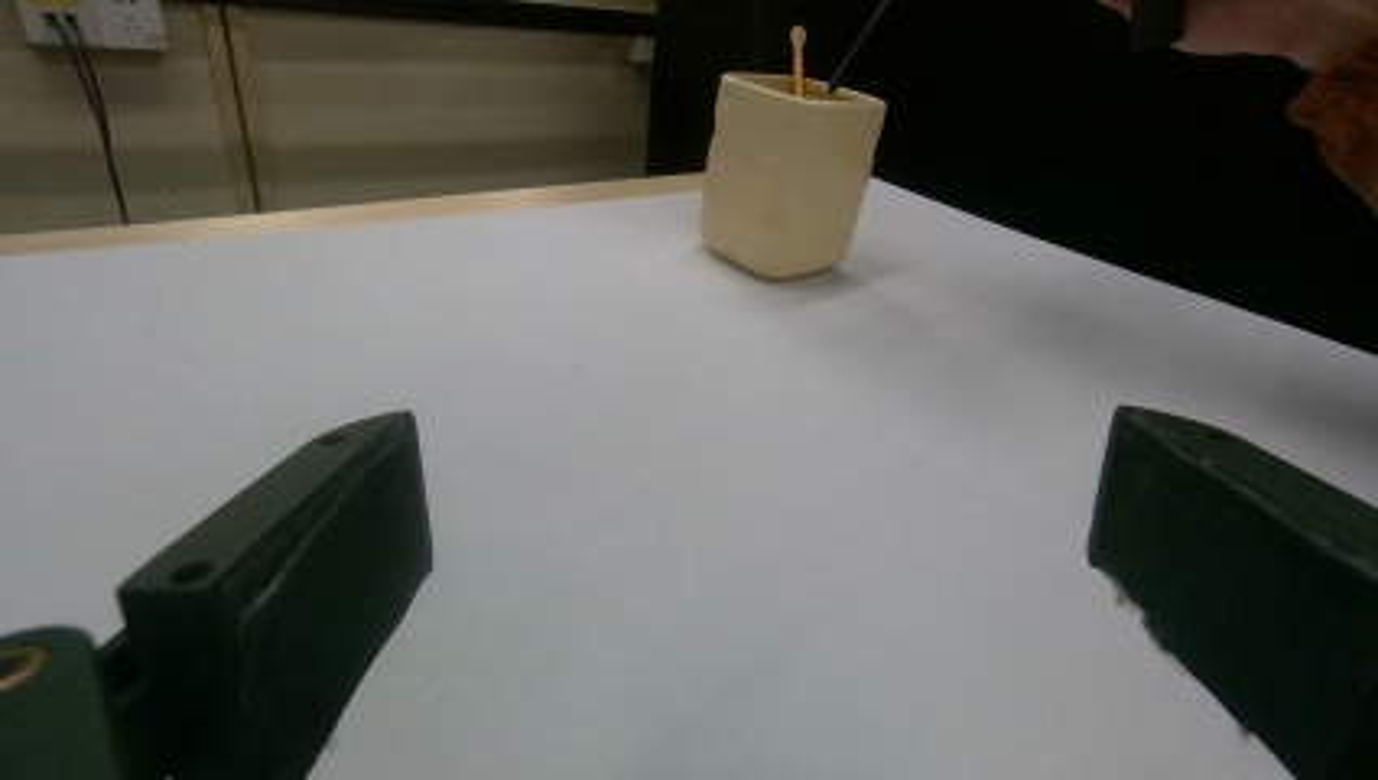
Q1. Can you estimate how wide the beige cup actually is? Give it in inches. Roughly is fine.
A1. 4 inches

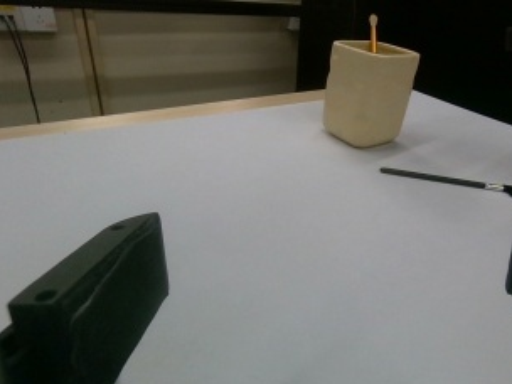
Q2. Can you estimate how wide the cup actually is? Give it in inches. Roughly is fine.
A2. 4 inches

